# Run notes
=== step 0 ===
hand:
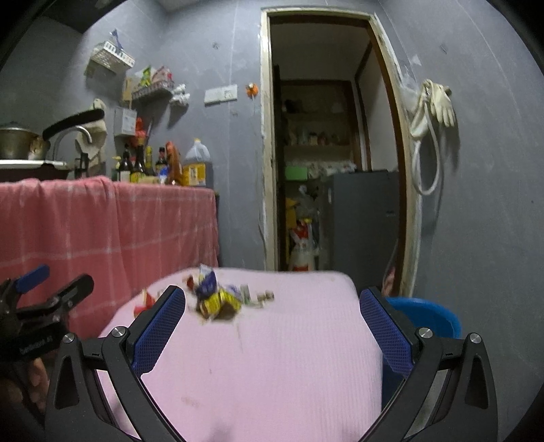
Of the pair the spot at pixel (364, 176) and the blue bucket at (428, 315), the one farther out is the spot at pixel (364, 176).
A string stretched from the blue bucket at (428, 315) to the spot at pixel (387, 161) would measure fifty-four inches.
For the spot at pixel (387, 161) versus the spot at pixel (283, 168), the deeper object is the spot at pixel (283, 168).
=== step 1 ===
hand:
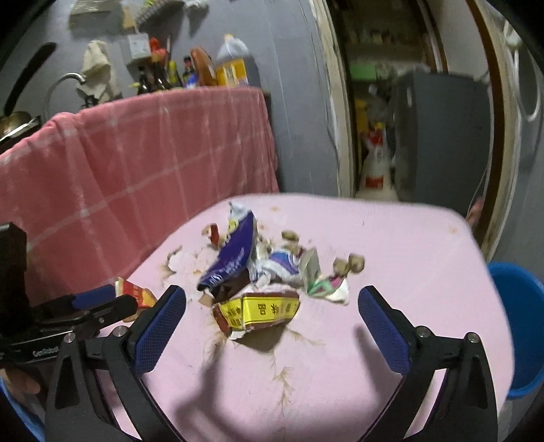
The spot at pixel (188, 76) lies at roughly twenty-four inches from the camera.
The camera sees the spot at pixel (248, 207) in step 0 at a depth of thirty-seven inches.
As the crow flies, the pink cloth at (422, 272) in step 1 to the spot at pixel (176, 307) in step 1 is eight inches.
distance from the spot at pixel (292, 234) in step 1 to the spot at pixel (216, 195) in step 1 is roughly ten inches
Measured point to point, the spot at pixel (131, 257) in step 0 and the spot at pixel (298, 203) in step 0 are sixty-five inches apart.
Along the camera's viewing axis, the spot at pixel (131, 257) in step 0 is fifteen inches out.
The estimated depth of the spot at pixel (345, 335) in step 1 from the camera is five inches.
